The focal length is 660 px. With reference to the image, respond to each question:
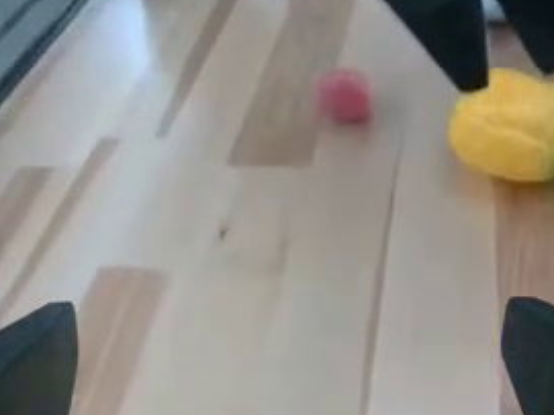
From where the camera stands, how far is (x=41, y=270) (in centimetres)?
31.8

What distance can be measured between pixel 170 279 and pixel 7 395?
224 mm

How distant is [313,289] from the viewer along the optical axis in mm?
282

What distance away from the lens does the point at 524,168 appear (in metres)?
0.283

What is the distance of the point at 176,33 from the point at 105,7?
102mm

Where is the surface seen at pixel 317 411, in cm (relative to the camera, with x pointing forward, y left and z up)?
(24.0, -1.4, -7.3)

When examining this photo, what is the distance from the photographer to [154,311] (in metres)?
0.287

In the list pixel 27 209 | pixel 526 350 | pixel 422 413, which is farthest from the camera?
pixel 27 209

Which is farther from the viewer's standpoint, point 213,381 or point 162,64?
point 162,64

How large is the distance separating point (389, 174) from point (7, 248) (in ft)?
0.648

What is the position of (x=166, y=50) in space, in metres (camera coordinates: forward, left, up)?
(0.465, 0.078, 0.111)

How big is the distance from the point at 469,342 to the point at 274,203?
11.6 cm

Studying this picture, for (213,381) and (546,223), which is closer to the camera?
(213,381)

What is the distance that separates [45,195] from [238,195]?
11.3 centimetres

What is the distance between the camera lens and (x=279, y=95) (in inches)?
15.59

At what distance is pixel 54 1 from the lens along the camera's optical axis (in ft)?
1.875

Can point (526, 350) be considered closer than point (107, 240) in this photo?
Yes

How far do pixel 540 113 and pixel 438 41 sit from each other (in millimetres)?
55

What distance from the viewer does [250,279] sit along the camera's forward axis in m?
0.292

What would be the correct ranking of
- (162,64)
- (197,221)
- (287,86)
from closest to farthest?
(197,221), (287,86), (162,64)

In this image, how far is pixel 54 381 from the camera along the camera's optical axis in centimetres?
9.3

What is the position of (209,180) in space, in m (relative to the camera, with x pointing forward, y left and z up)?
(0.347, 0.036, 0.014)

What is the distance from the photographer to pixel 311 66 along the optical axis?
41.3cm
